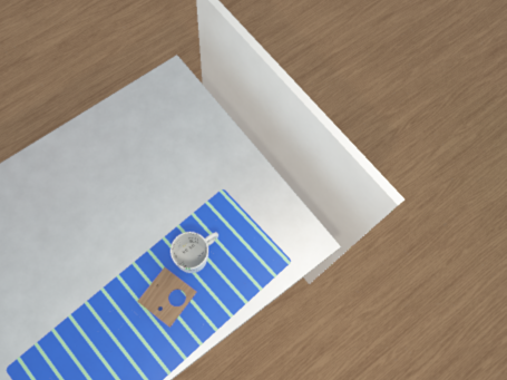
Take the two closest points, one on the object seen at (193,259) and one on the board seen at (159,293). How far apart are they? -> ~2.0 cm.
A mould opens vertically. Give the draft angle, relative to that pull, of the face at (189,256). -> ~90 deg.
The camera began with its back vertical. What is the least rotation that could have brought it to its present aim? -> ~69 deg.
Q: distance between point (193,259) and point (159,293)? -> ~11.7 cm.
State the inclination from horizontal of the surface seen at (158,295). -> ~0 deg.
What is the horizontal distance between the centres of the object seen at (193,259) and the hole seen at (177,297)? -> ~10.5 cm.
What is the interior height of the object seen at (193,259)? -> ~7.5 cm.
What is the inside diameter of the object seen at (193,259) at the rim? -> ~8.3 cm.
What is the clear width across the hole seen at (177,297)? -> ~4.3 cm.
